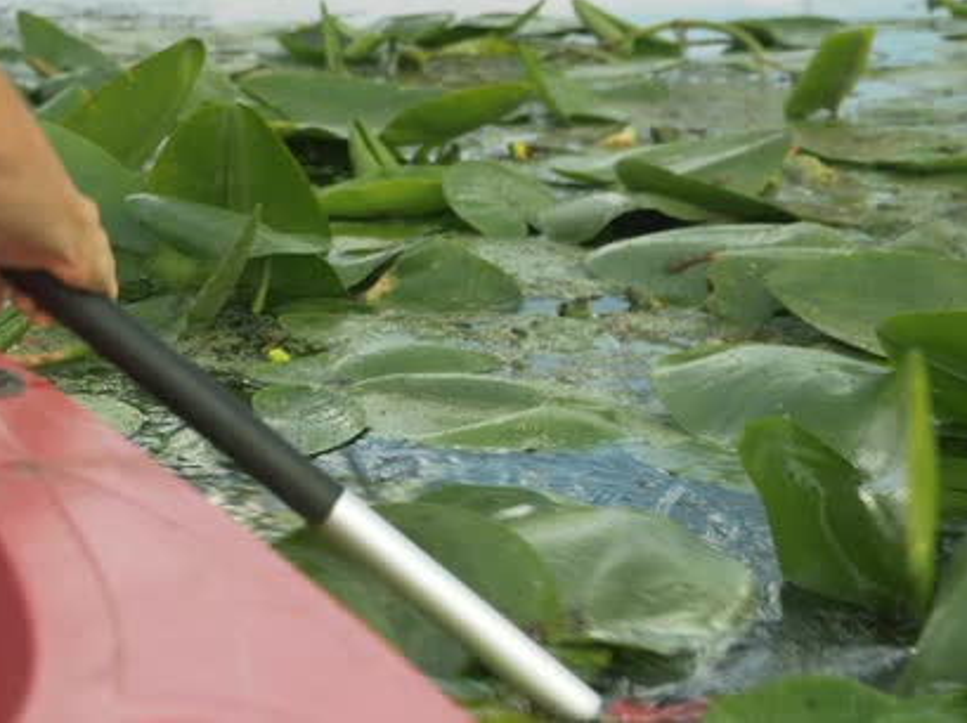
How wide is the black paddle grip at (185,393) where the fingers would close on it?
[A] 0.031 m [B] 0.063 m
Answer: A
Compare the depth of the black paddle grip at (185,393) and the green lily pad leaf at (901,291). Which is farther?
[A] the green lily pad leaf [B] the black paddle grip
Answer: A
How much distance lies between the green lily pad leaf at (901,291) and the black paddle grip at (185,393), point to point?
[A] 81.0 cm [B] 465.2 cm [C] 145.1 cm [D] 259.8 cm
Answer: A
